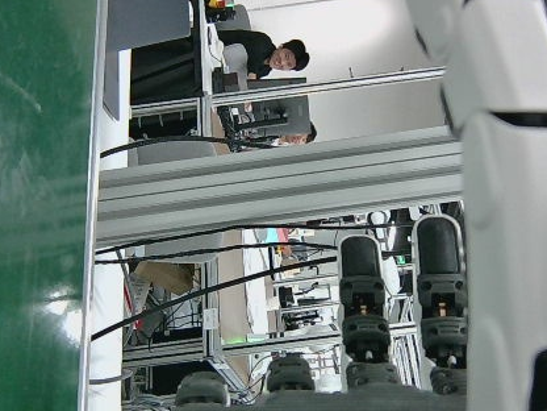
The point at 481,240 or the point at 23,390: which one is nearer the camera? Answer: The point at 481,240
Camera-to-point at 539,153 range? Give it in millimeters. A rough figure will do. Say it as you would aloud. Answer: Eighty-two millimetres
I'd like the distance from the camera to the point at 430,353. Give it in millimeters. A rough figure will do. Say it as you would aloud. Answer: One hundred ninety-six millimetres
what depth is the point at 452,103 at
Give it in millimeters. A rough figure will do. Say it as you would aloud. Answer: Ninety-six millimetres
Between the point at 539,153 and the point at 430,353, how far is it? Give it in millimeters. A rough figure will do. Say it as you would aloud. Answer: One hundred twenty-eight millimetres
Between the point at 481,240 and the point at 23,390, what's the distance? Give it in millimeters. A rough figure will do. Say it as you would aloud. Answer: Two hundred eighteen millimetres
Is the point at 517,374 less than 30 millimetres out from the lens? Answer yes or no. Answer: No
